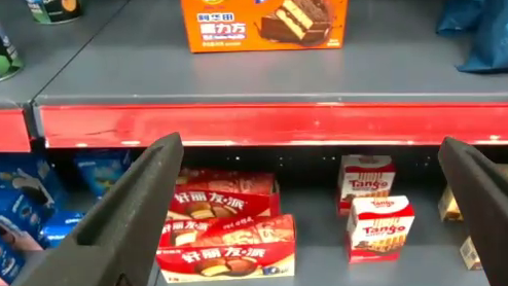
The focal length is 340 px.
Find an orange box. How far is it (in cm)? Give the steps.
Location: (263, 9)
Edges: (183, 11), (347, 11)
Span in pixels = 347 - 183 = 164 px
Actual span: about 17.1 cm
Distance from the camera = focal length * actual span / span in pixels = 340 * 17.1 / 164 = 35.5 cm
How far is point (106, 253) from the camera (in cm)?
7.4
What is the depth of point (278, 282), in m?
0.605
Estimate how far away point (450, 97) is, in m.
0.317
